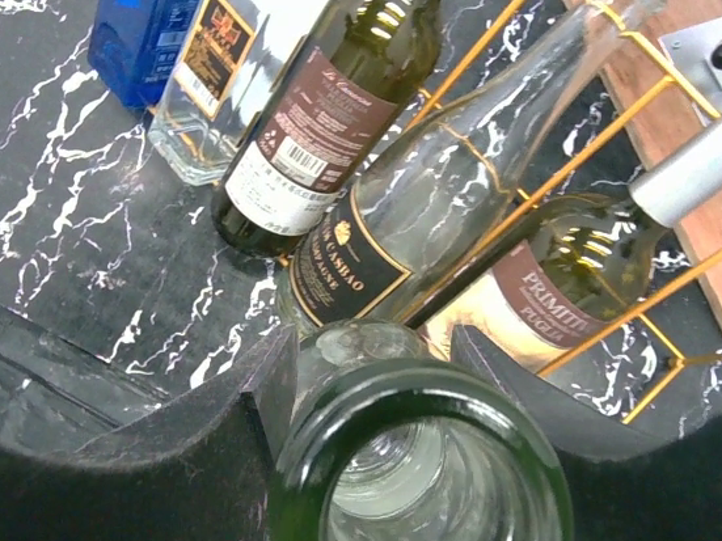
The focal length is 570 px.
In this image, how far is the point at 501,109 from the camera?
0.944 feet

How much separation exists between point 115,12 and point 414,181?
0.264 meters

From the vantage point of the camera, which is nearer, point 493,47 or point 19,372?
point 19,372

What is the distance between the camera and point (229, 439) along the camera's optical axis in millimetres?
82

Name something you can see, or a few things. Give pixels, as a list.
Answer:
- wine bottle (417, 480)

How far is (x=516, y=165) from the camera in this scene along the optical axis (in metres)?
0.301

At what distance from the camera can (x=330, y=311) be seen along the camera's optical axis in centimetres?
36.0

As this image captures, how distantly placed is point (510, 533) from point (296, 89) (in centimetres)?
29.3

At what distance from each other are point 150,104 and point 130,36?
0.193ft

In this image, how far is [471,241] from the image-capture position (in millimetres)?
326

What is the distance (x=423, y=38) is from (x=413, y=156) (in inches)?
2.61

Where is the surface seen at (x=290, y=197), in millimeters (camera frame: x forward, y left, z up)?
(372, 46, 48)

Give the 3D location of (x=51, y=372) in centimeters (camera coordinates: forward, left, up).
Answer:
(43.9, 23.4, -7.7)

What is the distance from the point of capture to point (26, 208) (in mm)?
461

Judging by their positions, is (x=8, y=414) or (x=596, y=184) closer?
(x=8, y=414)

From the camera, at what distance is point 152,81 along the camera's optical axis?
0.438 m

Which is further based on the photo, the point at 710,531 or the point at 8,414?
the point at 8,414

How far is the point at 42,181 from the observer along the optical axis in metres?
0.466
